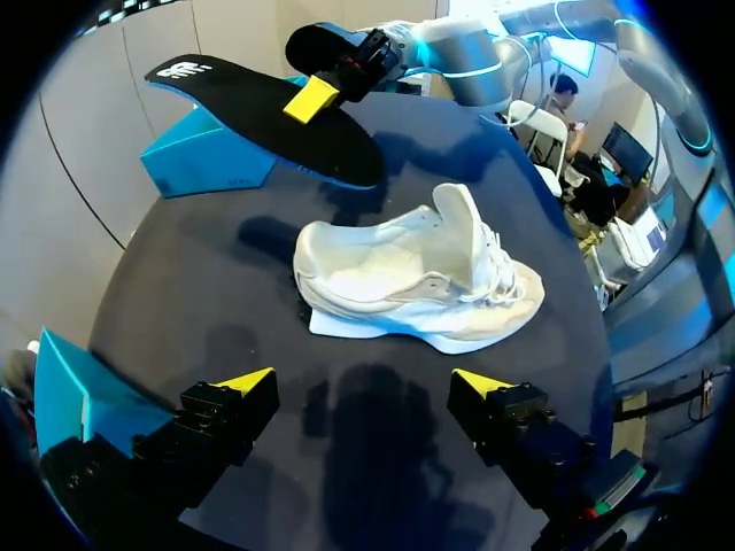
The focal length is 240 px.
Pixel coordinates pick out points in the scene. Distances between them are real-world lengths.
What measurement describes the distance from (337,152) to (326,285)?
0.11 m

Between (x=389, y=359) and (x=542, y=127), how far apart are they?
167.6 centimetres

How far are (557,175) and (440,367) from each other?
1625mm

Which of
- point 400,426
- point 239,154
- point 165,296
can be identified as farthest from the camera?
point 239,154

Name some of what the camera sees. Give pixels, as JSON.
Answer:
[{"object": "shoe", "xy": [414, 277]}]

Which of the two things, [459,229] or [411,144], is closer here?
[459,229]

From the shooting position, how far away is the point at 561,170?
107.1 cm

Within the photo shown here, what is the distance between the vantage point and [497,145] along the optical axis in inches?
20.70

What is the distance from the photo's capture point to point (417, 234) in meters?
0.23

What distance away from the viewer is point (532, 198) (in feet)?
1.34

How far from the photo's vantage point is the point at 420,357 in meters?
0.26

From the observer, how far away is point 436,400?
0.23 meters

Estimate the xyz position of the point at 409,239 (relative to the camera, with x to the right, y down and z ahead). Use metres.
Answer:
(0.044, -0.042, 0.238)

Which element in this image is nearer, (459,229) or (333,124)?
(333,124)

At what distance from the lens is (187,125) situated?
16.35 inches

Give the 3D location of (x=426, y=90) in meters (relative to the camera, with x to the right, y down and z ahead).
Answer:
(0.415, -1.291, 1.227)

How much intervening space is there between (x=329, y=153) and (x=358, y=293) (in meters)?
0.12

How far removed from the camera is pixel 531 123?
1002 millimetres
